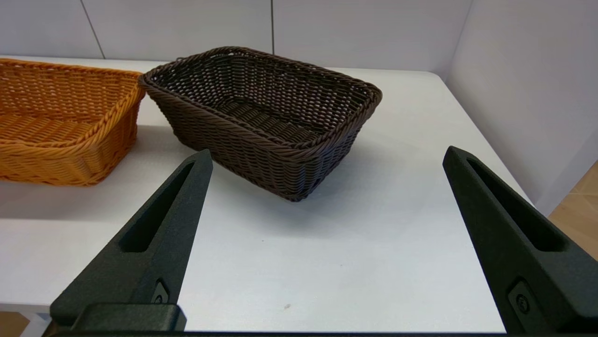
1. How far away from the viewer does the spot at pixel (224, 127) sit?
34 centimetres
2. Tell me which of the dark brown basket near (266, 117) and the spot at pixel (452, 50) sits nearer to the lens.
the dark brown basket near (266, 117)
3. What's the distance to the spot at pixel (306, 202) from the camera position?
38 centimetres
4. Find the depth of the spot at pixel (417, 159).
46 centimetres
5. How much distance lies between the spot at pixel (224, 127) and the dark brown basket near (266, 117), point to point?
18 centimetres
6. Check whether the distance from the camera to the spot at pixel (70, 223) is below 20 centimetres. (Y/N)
N
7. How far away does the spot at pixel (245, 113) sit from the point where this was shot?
52 centimetres
